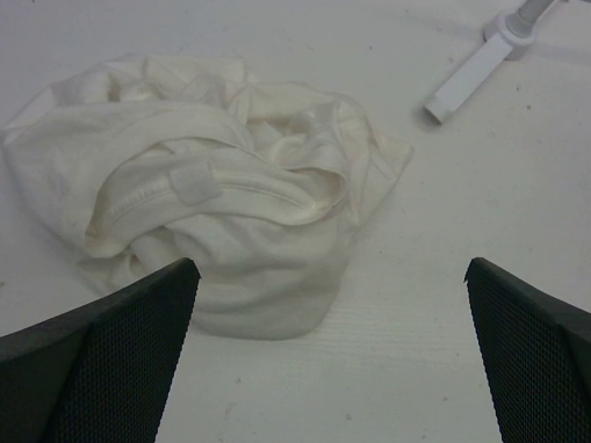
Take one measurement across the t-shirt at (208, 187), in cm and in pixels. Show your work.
Real span: about 28.8 cm
Opposite edges: (17, 114), (353, 243)
Span in the image = sqrt((353 - 17)^2 + (243 - 114)^2) = 360 px
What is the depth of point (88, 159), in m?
0.310
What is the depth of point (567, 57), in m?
0.589
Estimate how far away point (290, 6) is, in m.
0.509
